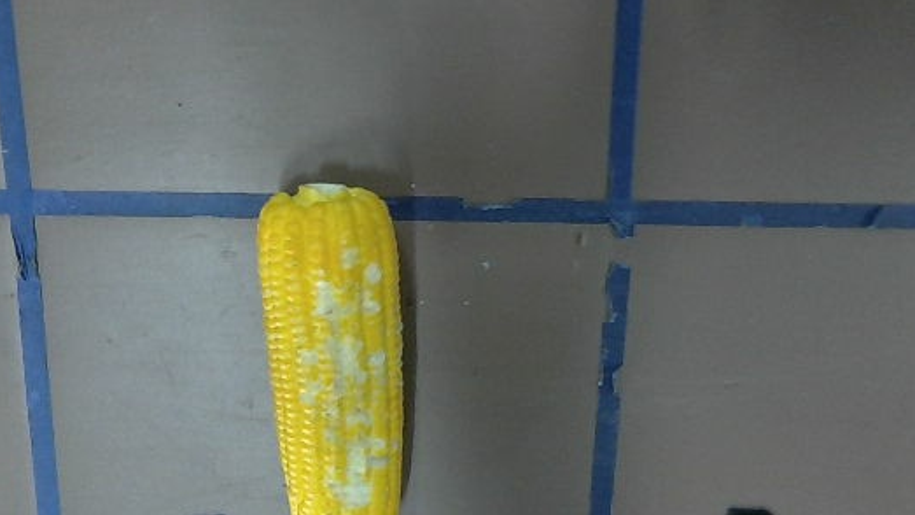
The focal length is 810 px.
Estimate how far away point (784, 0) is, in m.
0.30
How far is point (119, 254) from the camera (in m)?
0.33
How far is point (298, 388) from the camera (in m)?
0.30
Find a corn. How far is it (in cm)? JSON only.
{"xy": [326, 239], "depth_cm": 28.5}
